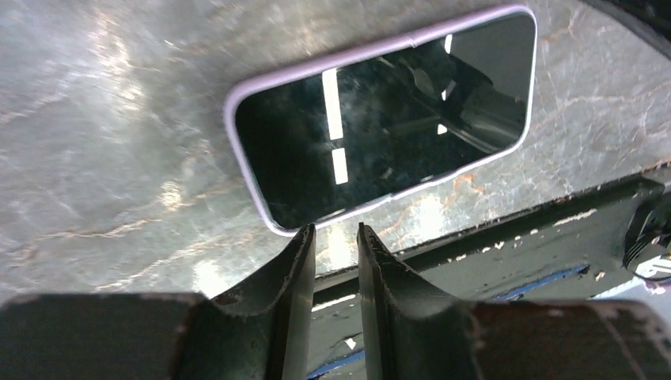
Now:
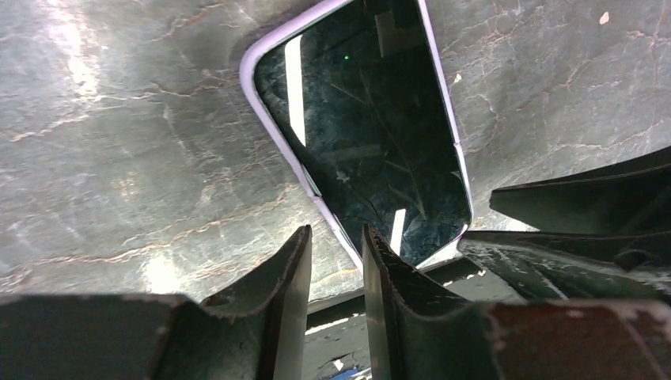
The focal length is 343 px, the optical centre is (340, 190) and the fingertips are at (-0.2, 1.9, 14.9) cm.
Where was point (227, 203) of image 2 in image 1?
[211, 176]
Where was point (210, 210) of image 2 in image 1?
[195, 184]
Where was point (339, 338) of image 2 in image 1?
[348, 316]
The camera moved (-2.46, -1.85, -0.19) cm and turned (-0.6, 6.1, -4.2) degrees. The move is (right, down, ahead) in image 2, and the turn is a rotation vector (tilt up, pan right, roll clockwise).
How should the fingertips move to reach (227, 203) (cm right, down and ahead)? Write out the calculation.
In image 1: (211, 176)
Lens distortion: small
Without the rotation = (211, 176) rotated by (0.6, -6.1, 4.2) degrees = (169, 160)
Parallax in x = 169 - 227 = -58 px
Pixels from centre = 169 - 340 = -171 px
Depth = (focal length × move right - pixels from centre × move ahead) / parallax = (343 × (-2.46) - (-171) × (-0.19)) / (-58) = (-843.78 - 32.49) / (-58) = -876.27 / (-58) = 15.1 cm
Right of the camera = (x - centre x) × depth / focal length = (227 - 340) × 15.1 / 343 = -5.0 cm
Down from the camera = (y - centre y) × depth / focal length = (203 - 190) × 15.1 / 343 = 0.6 cm
Offset = (right, down, depth) - fingertips = (-5.0, 0.6, 15.1) - (-0.2, 1.9, 14.9) = (-4.8, -1.3, 0.2) cm
Between the fingers? maybe
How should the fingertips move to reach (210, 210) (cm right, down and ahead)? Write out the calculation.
In image 1: (195, 184)
Lens distortion: small
Without the rotation = (195, 184) rotated by (0.6, -6.1, 4.2) degrees = (151, 167)
Parallax in x = 151 - 210 = -59 px
Pixels from centre = 151 - 340 = -189 px
Depth = (focal length × move right - pixels from centre × move ahead) / parallax = (343 × (-2.46) - (-189) × (-0.19)) / (-59) = (-843.78 - 35.91) / (-59) = -879.69 / (-59) = 14.9 cm
Right of the camera = (x - centre x) × depth / focal length = (210 - 340) × 14.9 / 343 = -5.6 cm
Down from the camera = (y - centre y) × depth / focal length = (210 - 190) × 14.9 / 343 = 0.9 cm
Offset = (right, down, depth) - fingertips = (-5.6, 0.9, 14.9) - (-0.2, 1.9, 14.9) = (-5.4, -1.0, 0.0) cm
Between the fingers? no
